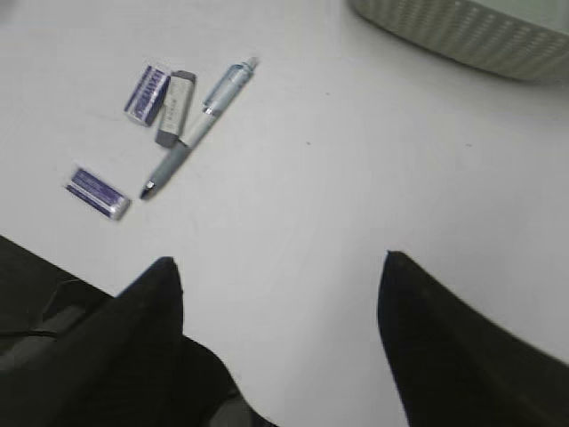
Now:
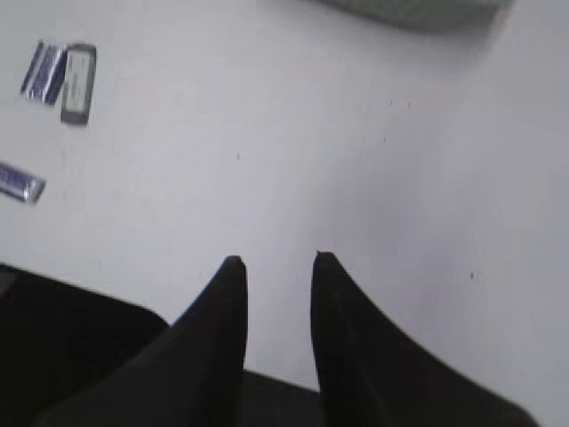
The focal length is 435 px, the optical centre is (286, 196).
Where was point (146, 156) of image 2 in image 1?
[230, 181]
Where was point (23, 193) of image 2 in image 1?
[110, 208]
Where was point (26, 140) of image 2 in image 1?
[121, 157]
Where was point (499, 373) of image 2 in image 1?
out of view
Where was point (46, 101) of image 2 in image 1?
[145, 122]
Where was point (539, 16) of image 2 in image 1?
out of view
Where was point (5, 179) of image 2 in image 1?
[96, 192]
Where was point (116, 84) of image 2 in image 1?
[210, 110]
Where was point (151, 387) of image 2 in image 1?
on the gripper
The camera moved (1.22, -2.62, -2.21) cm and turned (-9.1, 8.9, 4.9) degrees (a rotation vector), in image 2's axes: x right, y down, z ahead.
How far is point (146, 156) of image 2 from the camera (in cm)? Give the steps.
Same point in image 1: (230, 181)
Lens distortion: small
Without the rotation = (230, 181) rotated by (9.1, -8.9, -4.9) degrees = (153, 117)
Parallax in y = 117 - 156 = -39 px
Pixels from centre = 117 - 196 = -79 px
Depth = (focal length * move down - pixels from centre * move ahead) / parallax = (435 * (-2.62) - (-79) * (-2.21)) / (-39) = (-1139.7 - 174.59) / (-39) = -1314.29 / (-39) = 33.7 cm
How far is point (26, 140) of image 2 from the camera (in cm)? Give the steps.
Same point in image 1: (121, 157)
Lens distortion: small
Without the rotation = (121, 157) rotated by (9.1, -8.9, -4.9) degrees = (26, 99)
Parallax in y = 99 - 140 = -41 px
Pixels from centre = 99 - 196 = -97 px
Depth = (focal length * move down - pixels from centre * move ahead) / parallax = (435 * (-2.62) - (-97) * (-2.21)) / (-41) = (-1139.7 - 214.37) / (-41) = -1354.07 / (-41) = 33.0 cm
